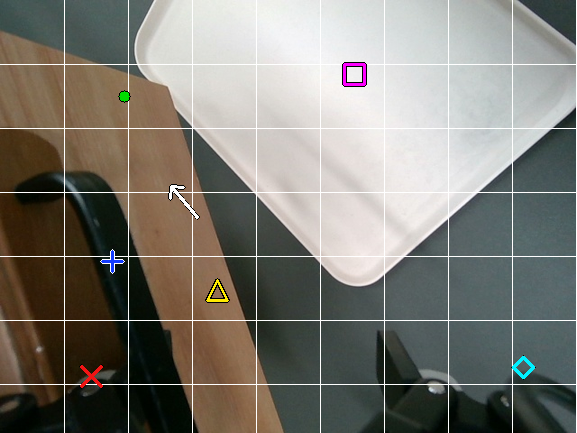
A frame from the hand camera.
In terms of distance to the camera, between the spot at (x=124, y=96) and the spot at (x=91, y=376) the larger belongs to the spot at (x=124, y=96).
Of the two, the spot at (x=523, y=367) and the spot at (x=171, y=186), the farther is the spot at (x=523, y=367).
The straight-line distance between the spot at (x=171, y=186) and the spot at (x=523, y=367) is 13.1 inches.
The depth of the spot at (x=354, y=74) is 12.7 inches.
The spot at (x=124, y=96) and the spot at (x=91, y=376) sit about 5.8 inches from each other.
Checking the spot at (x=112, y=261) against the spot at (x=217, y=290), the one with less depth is the spot at (x=112, y=261).
